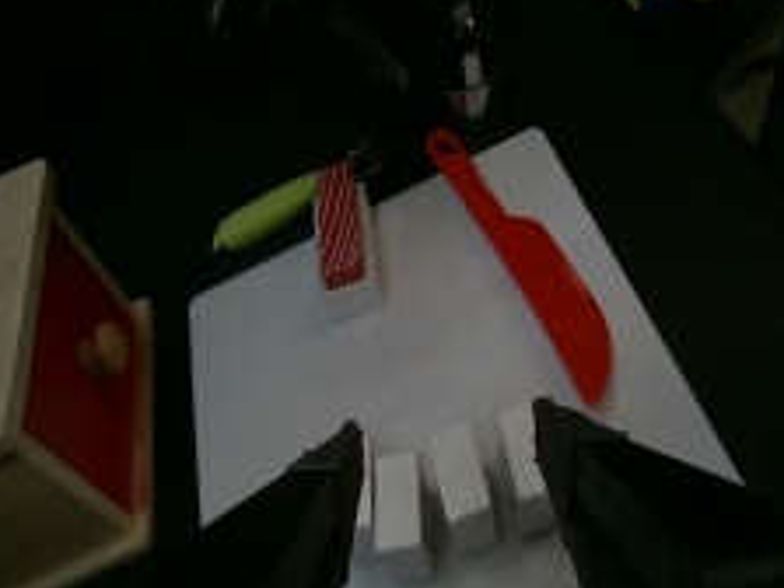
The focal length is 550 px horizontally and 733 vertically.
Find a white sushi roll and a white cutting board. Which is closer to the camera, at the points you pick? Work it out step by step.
White sushi roll: pixel (456, 505), depth ≈ 25.0 cm
White cutting board: pixel (323, 372), depth ≈ 34.2 cm
Compare the depths: 25.0 < 34.2
Closer to the camera: white sushi roll
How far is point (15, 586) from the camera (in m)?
0.301
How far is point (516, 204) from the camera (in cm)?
37.6
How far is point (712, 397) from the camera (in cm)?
29.3
